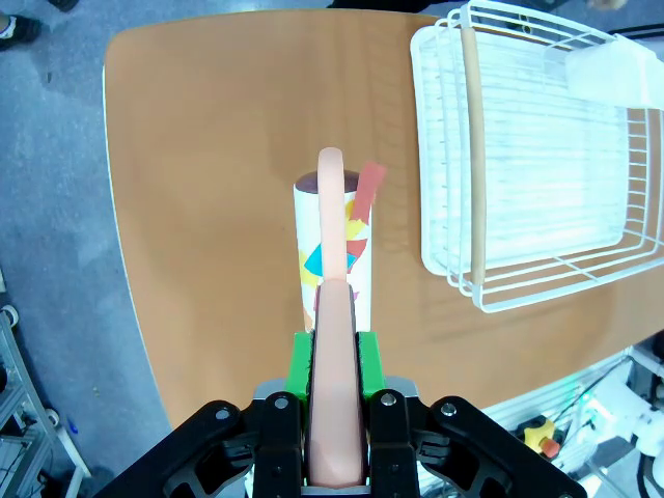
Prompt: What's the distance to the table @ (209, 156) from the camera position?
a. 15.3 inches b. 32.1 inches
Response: a

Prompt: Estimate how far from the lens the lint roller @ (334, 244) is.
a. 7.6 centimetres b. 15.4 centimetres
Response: b

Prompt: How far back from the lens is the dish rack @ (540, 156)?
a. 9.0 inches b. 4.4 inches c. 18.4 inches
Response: c

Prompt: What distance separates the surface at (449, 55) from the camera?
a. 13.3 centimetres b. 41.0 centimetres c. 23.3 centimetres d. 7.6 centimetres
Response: b

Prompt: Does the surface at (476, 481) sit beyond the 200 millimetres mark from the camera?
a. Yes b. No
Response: b

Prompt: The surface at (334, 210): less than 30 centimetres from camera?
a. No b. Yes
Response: b

